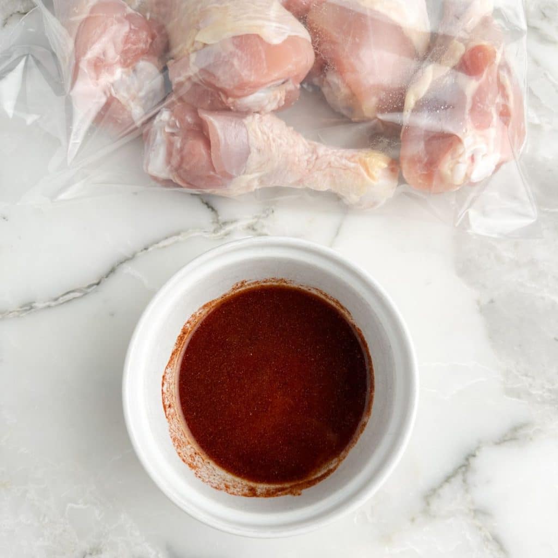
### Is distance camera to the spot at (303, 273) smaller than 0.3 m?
Nope

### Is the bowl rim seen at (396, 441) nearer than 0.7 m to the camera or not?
Yep

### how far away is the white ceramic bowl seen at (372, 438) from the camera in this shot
0.367 m

